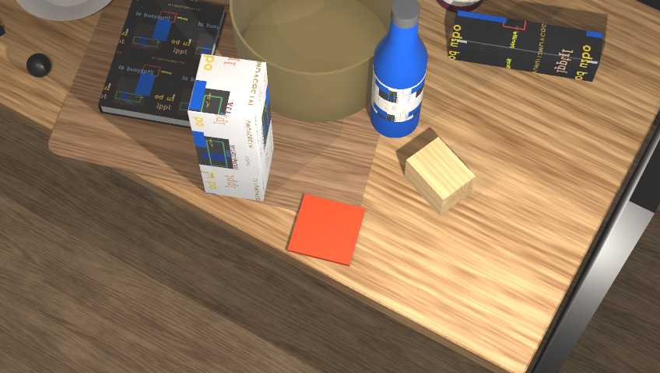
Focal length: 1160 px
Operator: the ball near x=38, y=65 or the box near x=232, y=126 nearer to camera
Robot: the box
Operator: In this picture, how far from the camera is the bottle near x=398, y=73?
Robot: roughly 128 cm
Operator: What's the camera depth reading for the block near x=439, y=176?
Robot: roughly 134 cm
